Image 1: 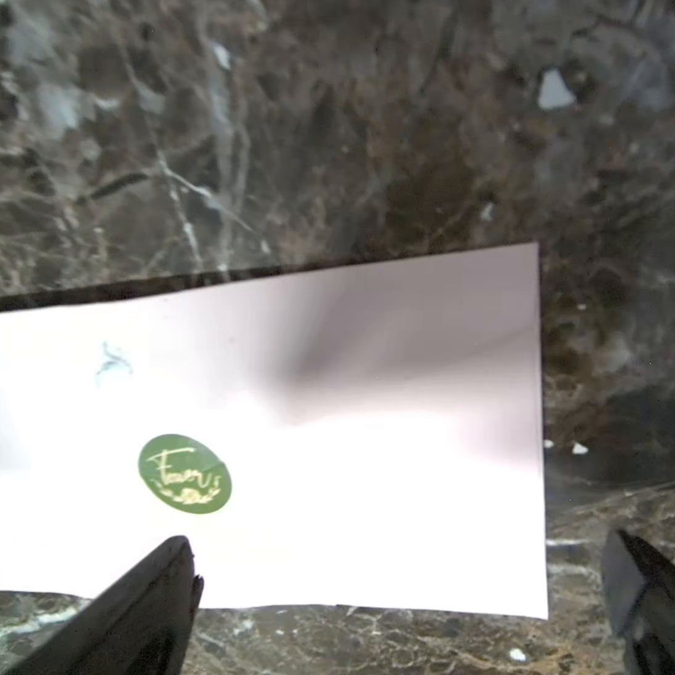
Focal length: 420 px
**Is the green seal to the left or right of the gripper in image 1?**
left

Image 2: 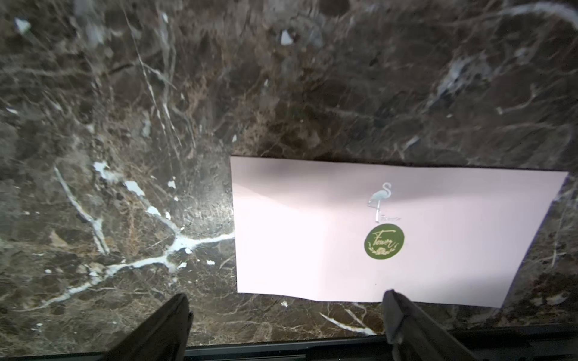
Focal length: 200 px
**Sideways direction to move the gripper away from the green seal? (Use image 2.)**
left

